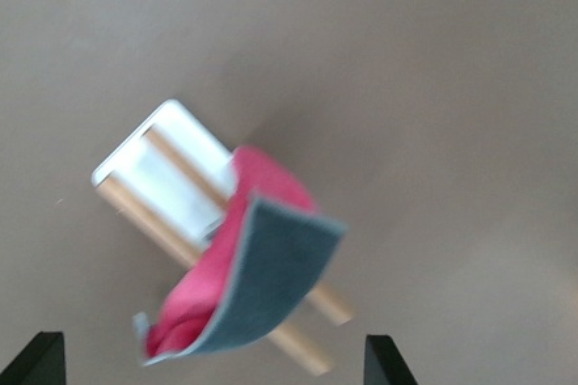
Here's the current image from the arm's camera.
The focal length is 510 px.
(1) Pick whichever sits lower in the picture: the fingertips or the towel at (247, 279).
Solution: The fingertips are lower in the picture.
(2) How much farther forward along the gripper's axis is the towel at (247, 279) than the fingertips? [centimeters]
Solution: Estimated 15.7 cm.
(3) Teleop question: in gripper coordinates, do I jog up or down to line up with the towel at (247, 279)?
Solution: You'd move down.
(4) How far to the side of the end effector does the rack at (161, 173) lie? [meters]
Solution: 0.074 m left or so.
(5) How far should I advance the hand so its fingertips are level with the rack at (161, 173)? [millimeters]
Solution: Still 321 mm.
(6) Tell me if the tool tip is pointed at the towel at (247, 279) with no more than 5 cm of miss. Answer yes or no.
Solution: yes
